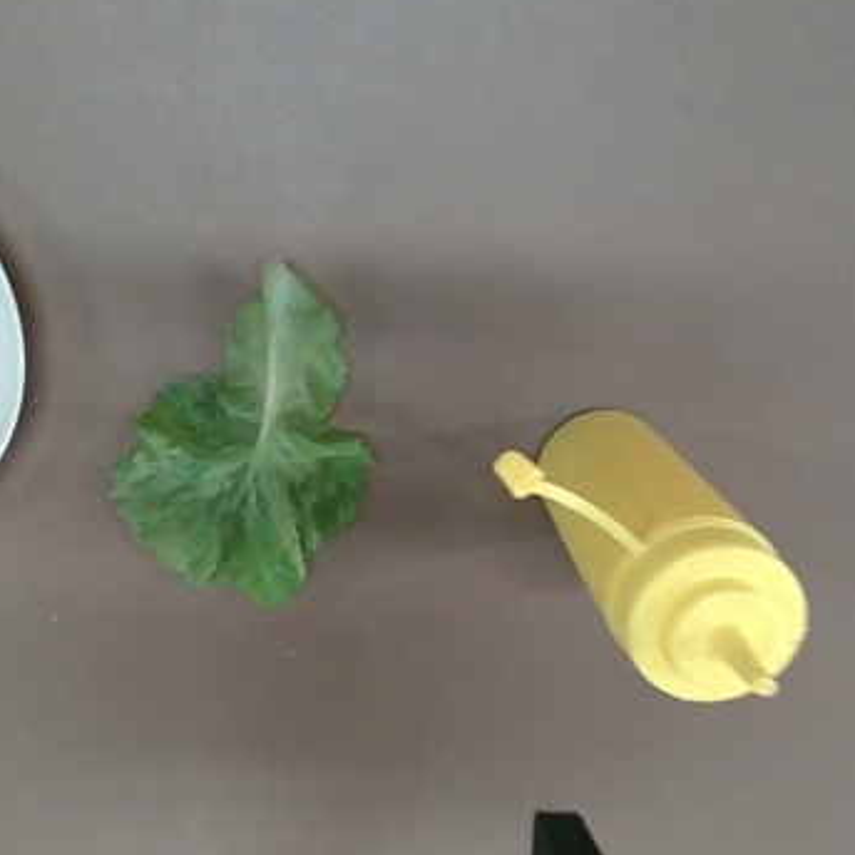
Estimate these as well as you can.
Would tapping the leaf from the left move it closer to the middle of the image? Yes
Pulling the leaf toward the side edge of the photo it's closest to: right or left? Left
